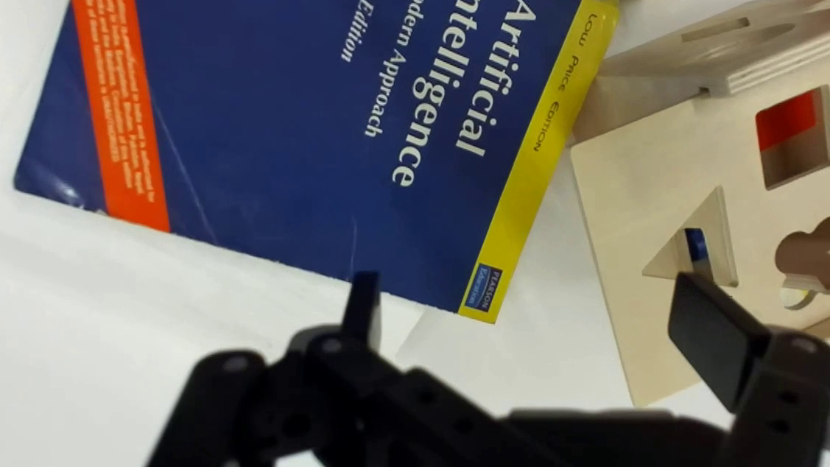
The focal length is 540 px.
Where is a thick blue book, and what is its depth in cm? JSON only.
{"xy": [279, 110], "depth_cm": 25.8}
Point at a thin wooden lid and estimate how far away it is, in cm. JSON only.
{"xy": [750, 217], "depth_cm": 23.0}
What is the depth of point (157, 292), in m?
0.276
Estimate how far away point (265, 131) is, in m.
0.258
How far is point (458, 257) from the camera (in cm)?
29.8
